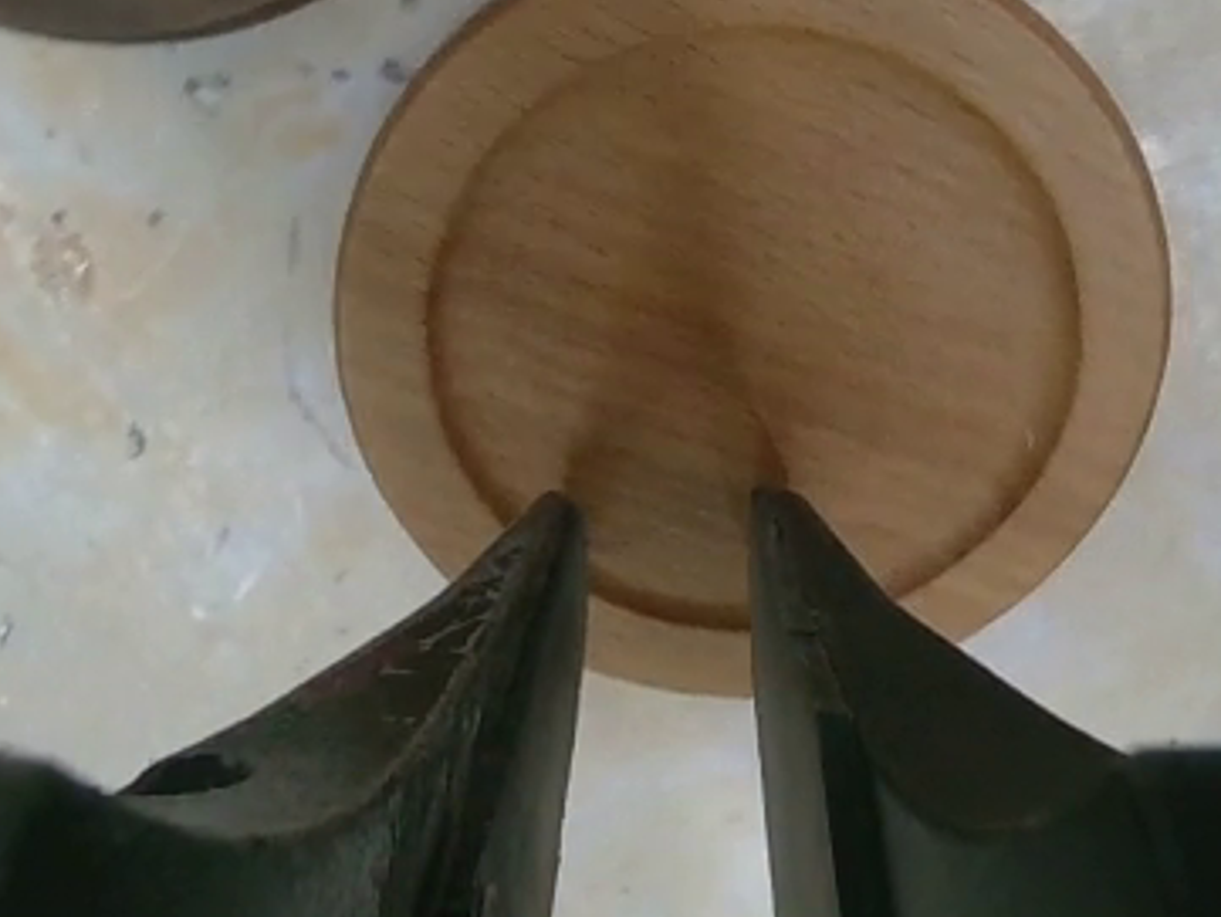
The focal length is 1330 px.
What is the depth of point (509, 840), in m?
0.095
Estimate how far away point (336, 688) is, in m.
0.092
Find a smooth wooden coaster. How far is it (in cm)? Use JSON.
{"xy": [759, 201], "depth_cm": 13.9}
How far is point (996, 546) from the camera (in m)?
0.153
